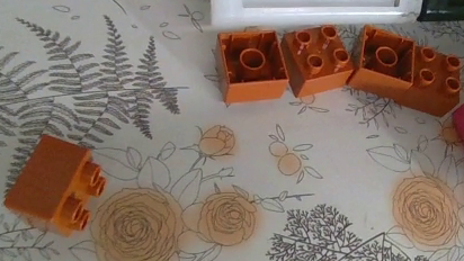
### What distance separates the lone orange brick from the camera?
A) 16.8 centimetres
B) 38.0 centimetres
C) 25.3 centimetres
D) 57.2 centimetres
A

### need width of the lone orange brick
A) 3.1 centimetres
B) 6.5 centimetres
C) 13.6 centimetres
A

